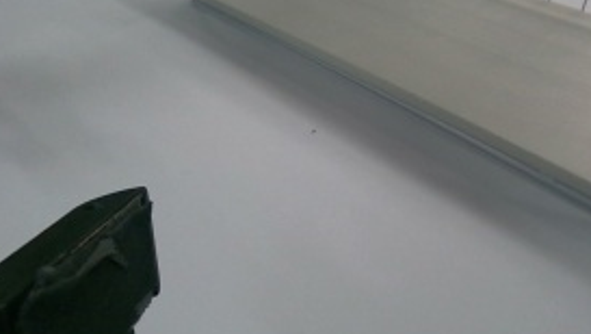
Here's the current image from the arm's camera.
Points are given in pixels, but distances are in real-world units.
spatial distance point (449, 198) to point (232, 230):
0.115m
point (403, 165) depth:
0.262m
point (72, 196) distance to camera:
0.282m
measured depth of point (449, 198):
0.242m
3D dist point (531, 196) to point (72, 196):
0.255m
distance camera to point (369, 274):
0.219m
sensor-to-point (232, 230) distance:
0.249m
